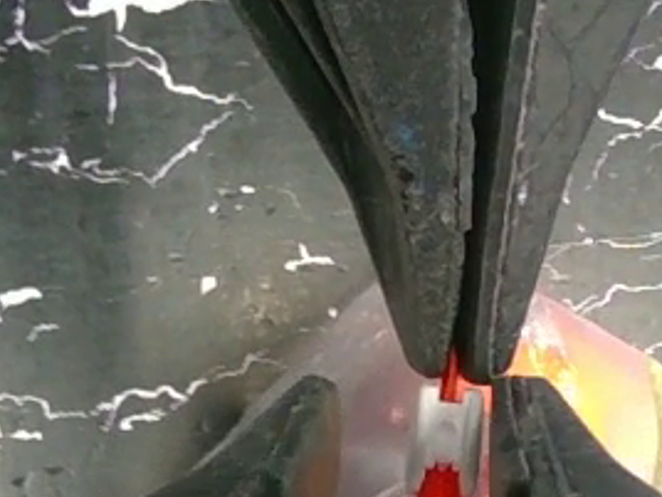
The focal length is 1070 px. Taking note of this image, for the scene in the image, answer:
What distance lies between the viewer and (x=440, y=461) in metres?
0.145

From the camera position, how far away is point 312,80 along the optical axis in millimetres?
144

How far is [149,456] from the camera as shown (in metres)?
0.349

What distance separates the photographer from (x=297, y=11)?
13.0cm

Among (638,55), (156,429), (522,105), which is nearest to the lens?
(522,105)

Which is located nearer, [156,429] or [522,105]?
[522,105]

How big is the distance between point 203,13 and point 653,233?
0.598ft

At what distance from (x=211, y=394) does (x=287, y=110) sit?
0.099 m

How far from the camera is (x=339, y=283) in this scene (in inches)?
14.54

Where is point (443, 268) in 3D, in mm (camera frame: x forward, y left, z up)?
(129, -14, -2)

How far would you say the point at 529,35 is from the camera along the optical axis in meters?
0.106

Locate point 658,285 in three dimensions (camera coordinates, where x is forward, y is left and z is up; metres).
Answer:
(0.396, -0.125, -0.014)

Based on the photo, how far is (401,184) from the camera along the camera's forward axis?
0.389 ft

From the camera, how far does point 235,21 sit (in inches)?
14.68

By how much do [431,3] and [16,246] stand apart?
27.1cm

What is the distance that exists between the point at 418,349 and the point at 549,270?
256 mm

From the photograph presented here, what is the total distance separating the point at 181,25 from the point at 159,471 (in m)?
0.147

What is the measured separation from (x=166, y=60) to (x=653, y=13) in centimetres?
18.7

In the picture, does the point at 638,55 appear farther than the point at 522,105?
Yes

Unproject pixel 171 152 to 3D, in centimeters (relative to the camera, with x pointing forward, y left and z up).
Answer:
(36.3, 5.1, 3.2)

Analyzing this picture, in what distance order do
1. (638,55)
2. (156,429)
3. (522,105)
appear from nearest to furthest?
(522,105)
(156,429)
(638,55)

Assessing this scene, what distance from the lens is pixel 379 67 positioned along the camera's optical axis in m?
0.107
